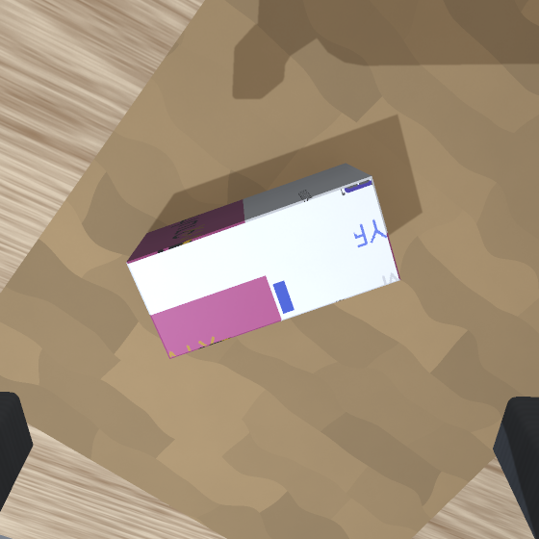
In the wrist-mounted camera's frame, is an up or a down shift needed to point at the spot at (328, 47)? Tell me briefly.
That's a move up.
Given the gripper's current pointing direction, how far ahead of the fingertips is the box at pixel (264, 259)? Give it in centimeters. A rough figure will do. Tell me briefly.
Approx. 11 centimeters.
Robot, is the spot at (494, 320) under 30 centimeters from your finger tips?
yep
I need to point straight at the spot at (67, 147). How much left/right, how much up/down? Give it in centimeters. A rough figure will do. Tell me briefly.
Go 10 centimeters left and 1 centimeter up.
What's the along-axis gap between the gripper tips and the spot at (328, 47)? Give it in centimeters. A rough figure will do. Tell me briefly.
About 18 centimeters, forward only.
Is the closest approach of the TCP's axis to the box at pixel (264, 259) within 1 centimeter?
nope
What forward distance along the approach axis separates the fingertips from the spot at (67, 147)? Give it in centimeters. A rough figure will do. Tell me briefly.
17 centimeters.
Left or right: which way must the jaws travel to line up with the spot at (328, 47)? Tell me briefly.
Right!
